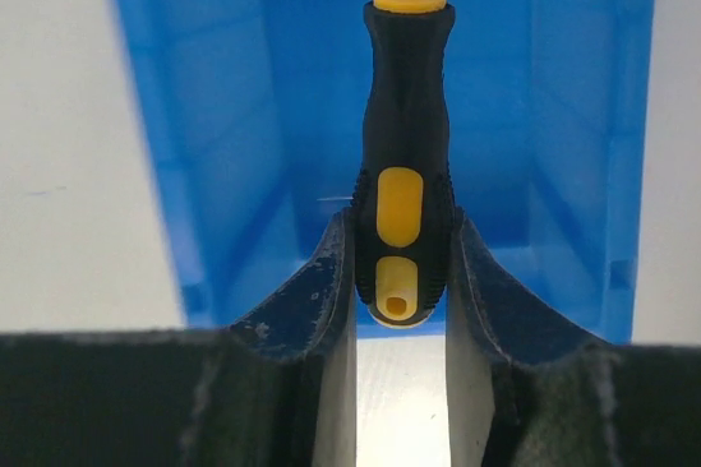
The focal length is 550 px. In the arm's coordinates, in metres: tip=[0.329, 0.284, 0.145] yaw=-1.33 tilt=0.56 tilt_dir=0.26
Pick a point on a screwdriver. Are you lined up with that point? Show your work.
Screwdriver: pixel (402, 198)
Spot straight below the gripper: (407, 223)
Error right in the picture ≈ -0.001 m
Error up in the picture ≈ 0.017 m
Picture right, in the arm's axes = (cos(yaw), sin(yaw)) = (cos(-1.33), sin(-1.33)) = (0.238, -0.971)
Picture up, in the arm's axes = (-sin(yaw), cos(yaw)) = (0.971, 0.238)
Move = error right * picture right + error up * picture up = -0.001 * (0.238, -0.971) + 0.017 * (0.971, 0.238) = (0.016, 0.005) m
New position = tip + move = (0.329, 0.284) + (0.016, 0.005) = (0.345, 0.289) m
Distance to move = sqrt(0.016^2 + 0.005^2) = 0.017 m
Lined up (within 0.02 m)? 0.017 < 0.02, so yes
